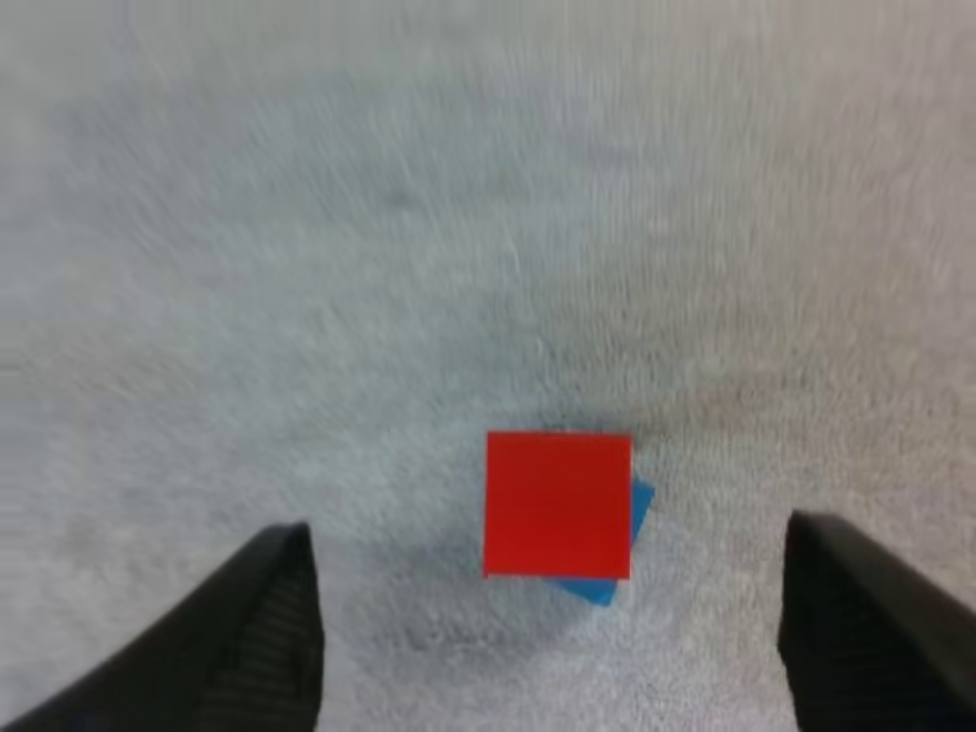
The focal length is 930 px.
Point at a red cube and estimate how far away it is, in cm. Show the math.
Position in the image: (558, 504)
Edges: (485, 503), (629, 507)
Span in pixels = sqrt((629 - 485)**2 + (507 - 503)**2) = 144 px
Actual span ~ 3.9 cm
Depth = focal length * actual span / span in pixels = 930 * 3.9 / 144 = 25.2 cm
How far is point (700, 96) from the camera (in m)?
0.33
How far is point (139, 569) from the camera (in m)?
0.33
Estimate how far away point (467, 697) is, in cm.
31.8
